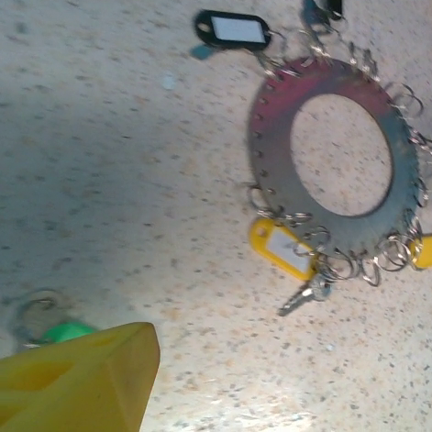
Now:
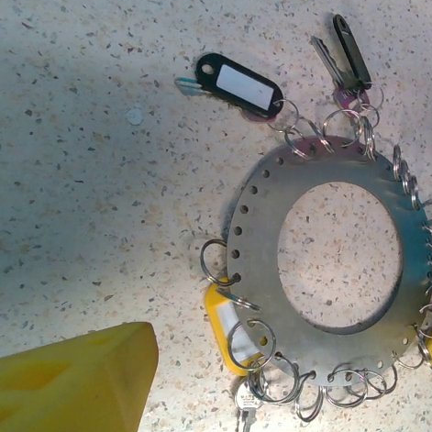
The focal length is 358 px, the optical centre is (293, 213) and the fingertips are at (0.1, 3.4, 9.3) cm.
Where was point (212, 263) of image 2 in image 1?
[242, 209]
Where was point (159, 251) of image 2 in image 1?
[198, 198]
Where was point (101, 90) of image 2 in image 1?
[138, 59]
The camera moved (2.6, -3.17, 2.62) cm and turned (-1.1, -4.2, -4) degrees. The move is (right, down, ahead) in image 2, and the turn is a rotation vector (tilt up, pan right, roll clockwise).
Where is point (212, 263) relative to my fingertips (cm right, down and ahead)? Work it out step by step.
Match in image 1: (242, 209)
Lens distortion: small
Corrected for the turn = (242, 209) rotated by (1.1, 4.2, 4) degrees = (269, 200)
Shift in y = 200 - 263 = -63 px
Pixels from centre = 200 - 213 = -13 px
Depth = (focal length * move down - pixels from centre * move ahead) / shift = (358 * (-3.17) - (-13) * 2.62) / (-63) = (-1134.86 - (-34.06)) / (-63) = -1100.8 / (-63) = 17.5 cm
Right of the camera = (x - centre x) * depth / focal length = (212 - 293) * 17.5 / 358 = -4.0 cm
Down from the camera = (y - centre y) * depth / focal length = (263 - 213) * 17.5 / 358 = 2.4 cm
From the fingertips = (right, down, depth) - fingertips = (-4.0, 2.4, 17.5) - (0.1, 3.4, 9.3) = (-4.1, -1.0, 8.2) cm
Between the fingers? no
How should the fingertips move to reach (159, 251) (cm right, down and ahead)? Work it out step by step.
Match in image 1: (198, 198)
Lens distortion: small
Corrected for the turn = (198, 198) rotated by (1.1, 4.2, 4) degrees = (227, 186)
Shift in x = 227 - 159 = 68 px
Pixels from centre = 227 - 293 = -66 px
Depth = (focal length * move right - pixels from centre * move ahead) / shift = (358 * 2.6 - (-66) * 2.62) / 68 = (930.8 - (-172.92)) / 68 = 1103.72 / 68 = 16.2 cm
Right of the camera = (x - centre x) * depth / focal length = (159 - 293) * 16.2 / 358 = -6.1 cm
Down from the camera = (y - centre y) * depth / focal length = (251 - 213) * 16.2 / 358 = 1.7 cm
From the fingertips = (right, down, depth) - fingertips = (-6.1, 1.7, 16.2) - (0.1, 3.4, 9.3) = (-6.2, -1.7, 6.9) cm
Between the fingers? no
